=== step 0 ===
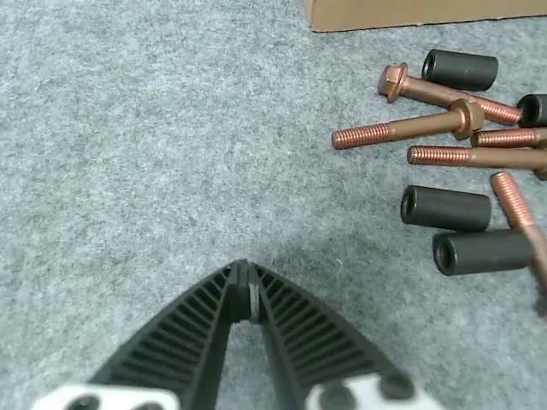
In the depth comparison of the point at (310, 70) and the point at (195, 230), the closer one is the point at (195, 230).
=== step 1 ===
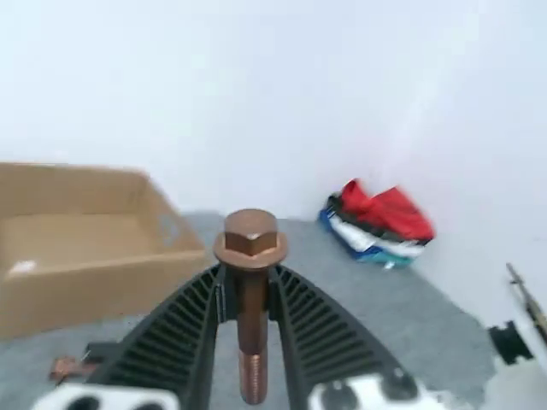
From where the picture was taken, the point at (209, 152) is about 565 mm away.
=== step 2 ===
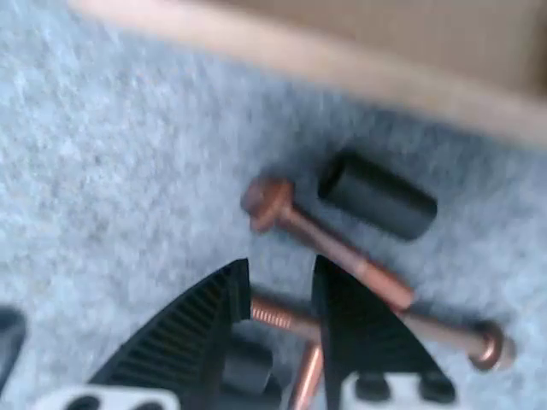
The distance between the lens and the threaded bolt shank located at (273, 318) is 150 mm.
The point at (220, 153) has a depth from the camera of 131 mm.
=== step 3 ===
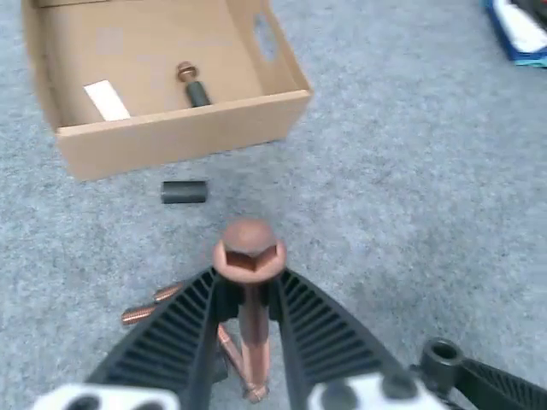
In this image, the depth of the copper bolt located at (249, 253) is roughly 111 mm.
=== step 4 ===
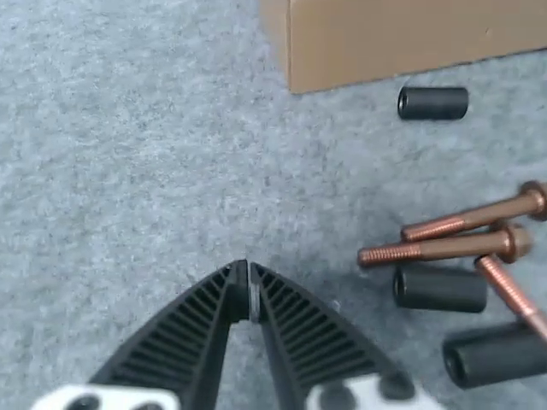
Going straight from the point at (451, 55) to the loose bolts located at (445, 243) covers 94 mm.
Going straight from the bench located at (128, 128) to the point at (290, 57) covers 72 mm.
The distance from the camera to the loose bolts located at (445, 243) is 140 mm.
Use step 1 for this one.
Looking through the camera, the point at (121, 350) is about 86 mm away.
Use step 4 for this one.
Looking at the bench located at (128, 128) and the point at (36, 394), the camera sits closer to the point at (36, 394).
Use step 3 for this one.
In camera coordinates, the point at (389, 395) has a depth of 73 mm.
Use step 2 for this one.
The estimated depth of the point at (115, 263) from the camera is 149 mm.
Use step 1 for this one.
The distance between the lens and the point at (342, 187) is 760 mm.
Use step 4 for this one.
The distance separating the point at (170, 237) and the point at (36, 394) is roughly 64 mm.
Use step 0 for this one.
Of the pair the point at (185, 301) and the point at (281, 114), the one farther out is the point at (281, 114).
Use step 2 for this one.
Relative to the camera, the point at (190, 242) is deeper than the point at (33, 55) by 28 mm.
